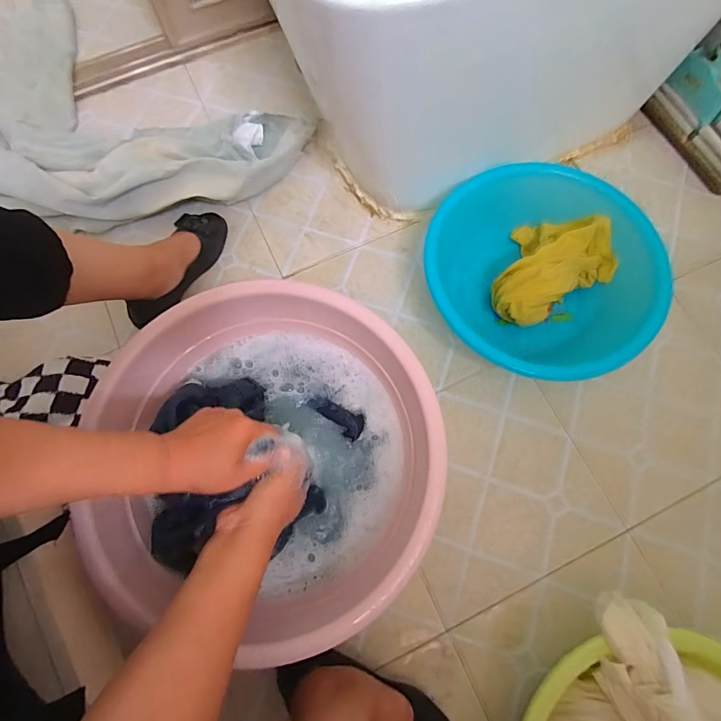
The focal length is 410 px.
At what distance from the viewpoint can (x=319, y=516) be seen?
52.5 centimetres

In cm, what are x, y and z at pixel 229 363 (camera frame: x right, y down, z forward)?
(-18.8, 0.4, 58.5)

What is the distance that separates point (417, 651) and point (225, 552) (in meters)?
0.362

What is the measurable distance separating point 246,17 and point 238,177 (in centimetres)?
42.9

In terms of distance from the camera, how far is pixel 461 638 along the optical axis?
564mm

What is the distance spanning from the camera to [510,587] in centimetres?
57.7

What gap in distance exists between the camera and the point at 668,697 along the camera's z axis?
41.3cm

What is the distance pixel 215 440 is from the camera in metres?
0.385

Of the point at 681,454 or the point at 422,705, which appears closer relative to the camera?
the point at 422,705

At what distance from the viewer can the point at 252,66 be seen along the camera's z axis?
2.958 feet

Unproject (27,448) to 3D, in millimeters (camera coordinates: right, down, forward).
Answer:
(-248, 65, 305)

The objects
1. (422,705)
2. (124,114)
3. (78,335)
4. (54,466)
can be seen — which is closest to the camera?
(54,466)

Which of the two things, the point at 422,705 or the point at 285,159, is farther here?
the point at 285,159

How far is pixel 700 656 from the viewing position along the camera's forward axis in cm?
47.4

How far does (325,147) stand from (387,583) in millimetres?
772

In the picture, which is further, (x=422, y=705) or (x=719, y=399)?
(x=719, y=399)

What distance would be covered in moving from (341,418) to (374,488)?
100mm

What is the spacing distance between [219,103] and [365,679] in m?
1.049

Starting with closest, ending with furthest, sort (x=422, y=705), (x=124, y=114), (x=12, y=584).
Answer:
(x=12, y=584), (x=422, y=705), (x=124, y=114)

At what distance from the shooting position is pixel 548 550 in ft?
1.946

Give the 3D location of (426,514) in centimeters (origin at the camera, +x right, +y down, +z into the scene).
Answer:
(7.0, 16.4, 43.5)

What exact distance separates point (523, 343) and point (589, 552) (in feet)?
1.065

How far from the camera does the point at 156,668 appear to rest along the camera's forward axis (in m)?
0.278
